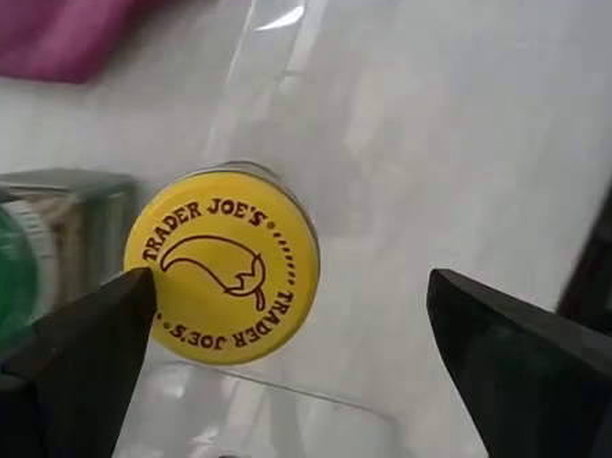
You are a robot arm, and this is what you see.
Prompt: Would a 7 centimetres slot accommodate the yellow-lidded jar widthwise?
Response: Yes

Prompt: Depth of the yellow-lidded jar from the viewer, in centimeters?
Response: ~10.3 centimetres

